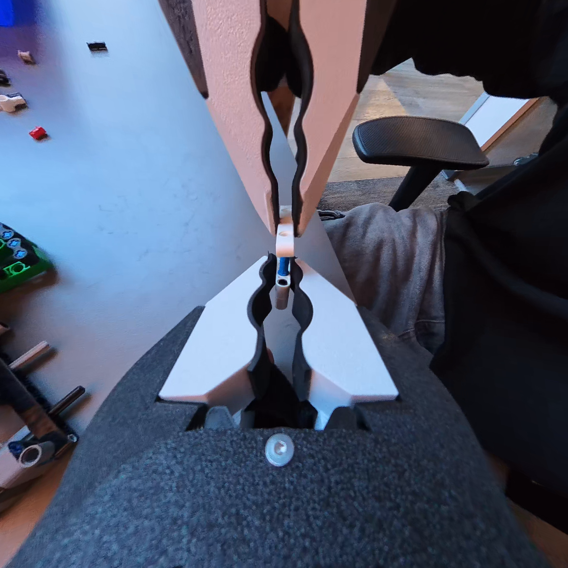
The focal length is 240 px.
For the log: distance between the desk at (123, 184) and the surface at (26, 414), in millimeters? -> I get 156 mm.
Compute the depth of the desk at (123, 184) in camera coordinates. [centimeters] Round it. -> 18 cm or so.
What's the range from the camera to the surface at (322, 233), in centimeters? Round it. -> Around 20 cm.
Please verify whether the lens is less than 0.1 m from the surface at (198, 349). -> yes
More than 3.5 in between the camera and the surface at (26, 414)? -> yes
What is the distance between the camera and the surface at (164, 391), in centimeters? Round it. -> It's roughly 6 cm from the lens.
